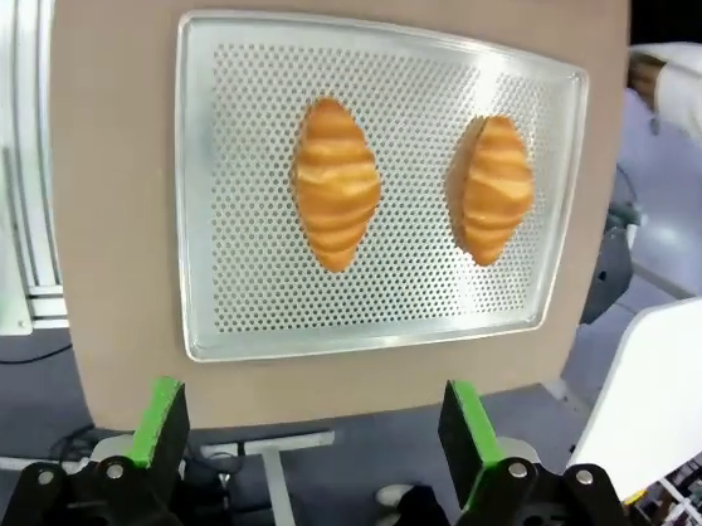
- Okay, and how long is the bread at (335, 176)?
1) 581 mm
2) 226 mm
3) 362 mm
4) 141 mm
- 4
- In the real world, how wide is the bread at (335, 176)?
1) 47 mm
2) 99 mm
3) 144 mm
4) 68 mm
- 4
- Estimate how far from the lens the bread at (335, 176) is.
1) 630 mm
2) 345 mm
- 2
